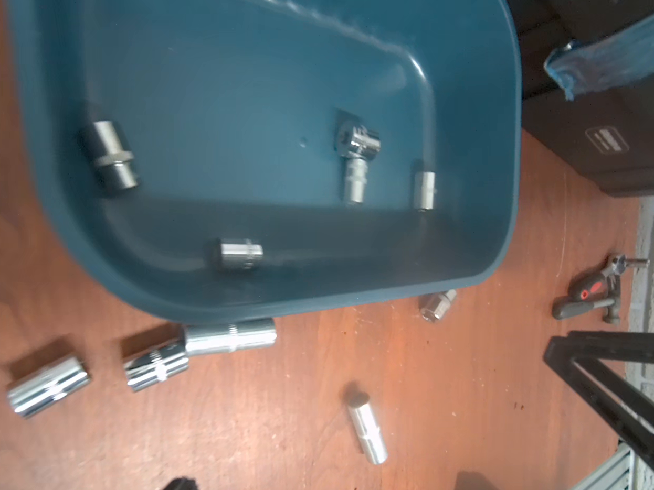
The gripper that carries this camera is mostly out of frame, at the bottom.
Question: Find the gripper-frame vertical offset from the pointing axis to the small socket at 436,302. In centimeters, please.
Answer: down: 5.0cm

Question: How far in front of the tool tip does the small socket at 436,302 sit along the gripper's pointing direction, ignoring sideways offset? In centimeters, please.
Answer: about 17.7cm

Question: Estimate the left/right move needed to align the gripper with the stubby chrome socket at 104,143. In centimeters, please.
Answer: left: 9.3cm

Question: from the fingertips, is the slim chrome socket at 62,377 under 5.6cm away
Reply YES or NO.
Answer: NO

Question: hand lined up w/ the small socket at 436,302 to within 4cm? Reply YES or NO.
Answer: NO

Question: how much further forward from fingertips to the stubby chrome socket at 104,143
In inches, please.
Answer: about 3.6in

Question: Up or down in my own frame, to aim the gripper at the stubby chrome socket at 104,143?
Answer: up

